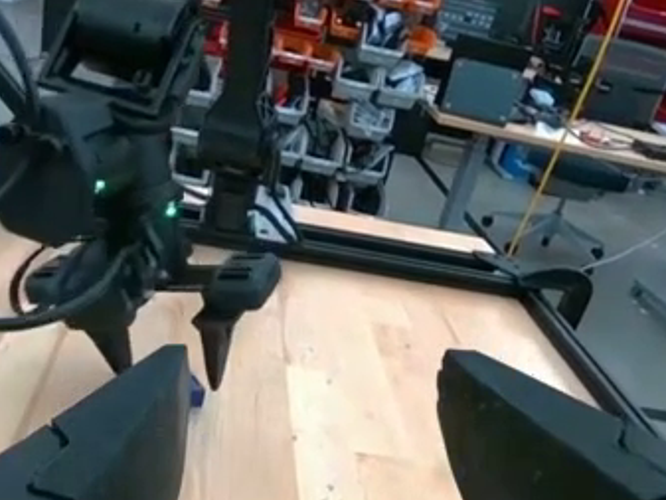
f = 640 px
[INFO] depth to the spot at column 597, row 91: 325.6 cm
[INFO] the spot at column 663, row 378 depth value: 264.6 cm
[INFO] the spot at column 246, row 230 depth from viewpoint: 73.8 cm
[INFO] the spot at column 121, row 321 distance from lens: 37.0 cm
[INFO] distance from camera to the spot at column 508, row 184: 399.8 cm
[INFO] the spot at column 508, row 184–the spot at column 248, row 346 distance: 364.1 cm
